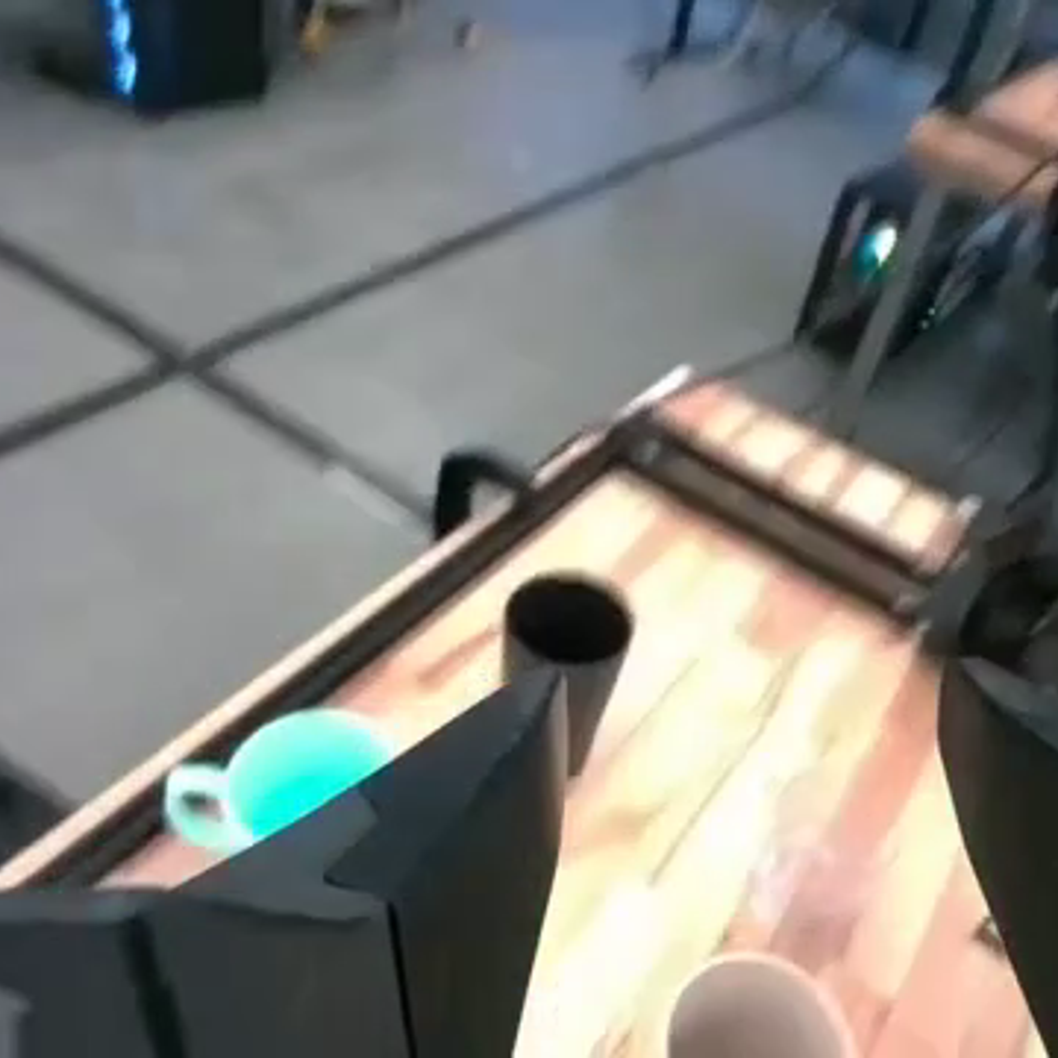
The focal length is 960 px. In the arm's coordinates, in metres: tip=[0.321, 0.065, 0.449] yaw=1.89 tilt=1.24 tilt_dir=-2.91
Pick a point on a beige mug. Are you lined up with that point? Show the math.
Beige mug: at (753, 1012)
Spot straight below the gripper: below the image
Error right in the image: about 0.121 m
Error up in the image: about 0.133 m
Image right, in the arm's axes = (cos(yaw), sin(yaw)) = (cos(1.89), sin(1.89)) = (-0.314, 0.949)
Image up, in the arm's axes = (-sin(yaw), cos(yaw)) = (-0.949, -0.314)
Move = error right * image right + error up * image up = 0.121 * (-0.314, 0.949) + 0.133 * (-0.949, -0.314) = (-0.164, 0.073) m
New position = tip + move = (0.321, 0.065) + (-0.164, 0.073) = (0.157, 0.138) m
Length of the move = sqrt((-0.164)^2 + 0.073^2) = 0.180 m
Lined up (within 0.02 m)? 0.180 >= 0.02, so no
